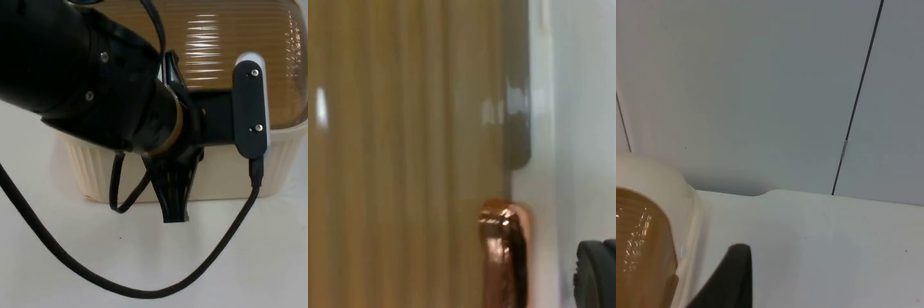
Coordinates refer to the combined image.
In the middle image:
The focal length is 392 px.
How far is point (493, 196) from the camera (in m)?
0.127
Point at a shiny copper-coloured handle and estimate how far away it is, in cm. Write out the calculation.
Position in the image: (506, 253)
Endpoints: (483, 255), (526, 252)
Apparent span = sqrt((526 - 483)^2 + (255 - 252)^2) = 43 px
Physical span: about 1.4 cm
Depth = focal length * physical span / apparent span = 392 * 1.4 / 43 = 12.8 cm
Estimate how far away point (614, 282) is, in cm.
9.1
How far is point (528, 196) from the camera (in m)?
0.130
